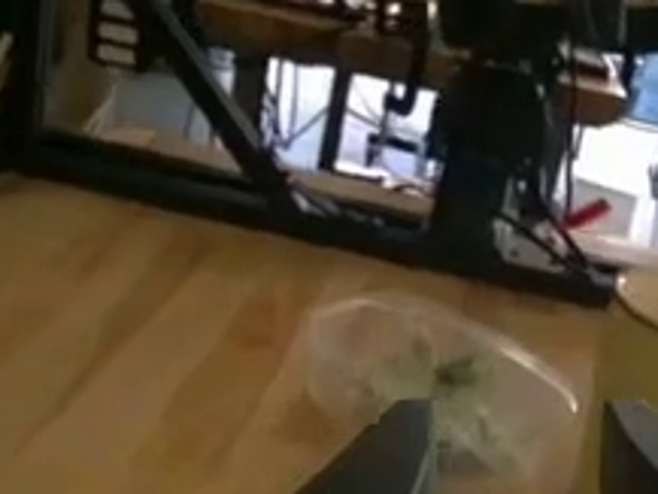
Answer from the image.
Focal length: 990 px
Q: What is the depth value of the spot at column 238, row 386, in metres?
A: Roughly 0.555 m.
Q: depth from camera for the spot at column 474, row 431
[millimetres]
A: It's roughly 495 mm from the lens.
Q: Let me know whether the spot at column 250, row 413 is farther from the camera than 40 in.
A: Nope.
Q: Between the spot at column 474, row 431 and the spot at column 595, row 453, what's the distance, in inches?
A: Close to 2.4 in.
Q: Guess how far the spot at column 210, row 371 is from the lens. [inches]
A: About 22.4 in.
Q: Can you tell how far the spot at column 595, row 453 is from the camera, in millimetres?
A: Maybe 477 mm.
